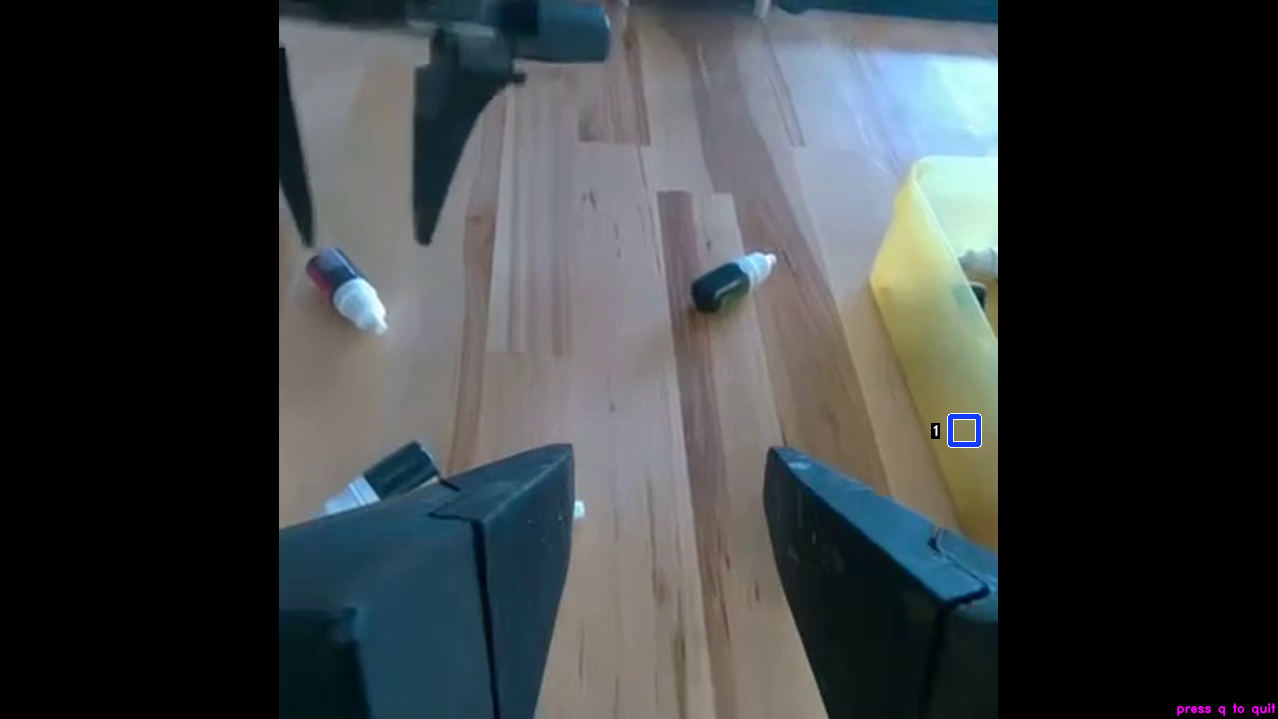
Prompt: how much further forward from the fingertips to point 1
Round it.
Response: About 15 centimeters.

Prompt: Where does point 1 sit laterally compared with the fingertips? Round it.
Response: Right by 14 centimeters.

